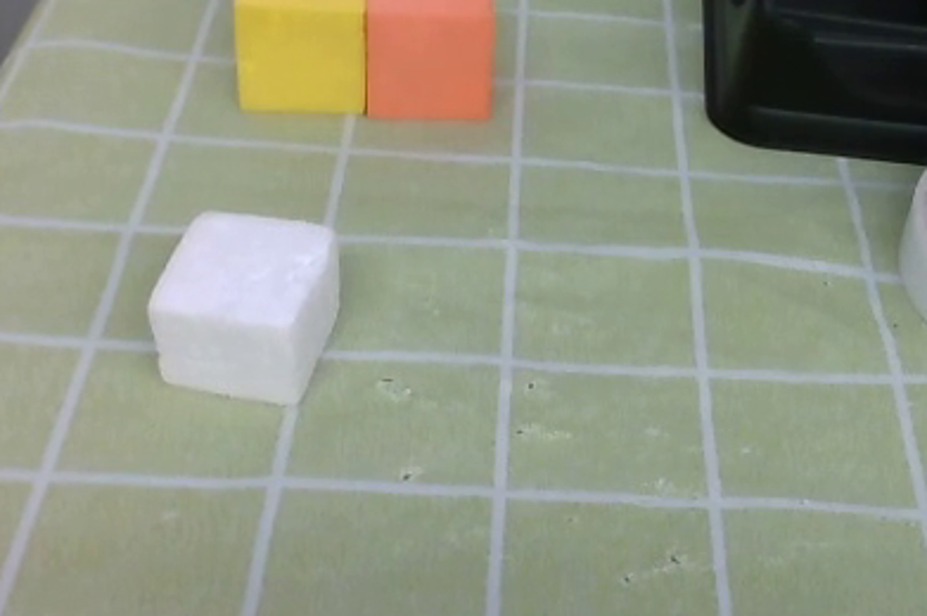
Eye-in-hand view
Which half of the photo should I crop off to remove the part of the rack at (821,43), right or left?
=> right
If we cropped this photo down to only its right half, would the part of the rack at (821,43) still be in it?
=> yes
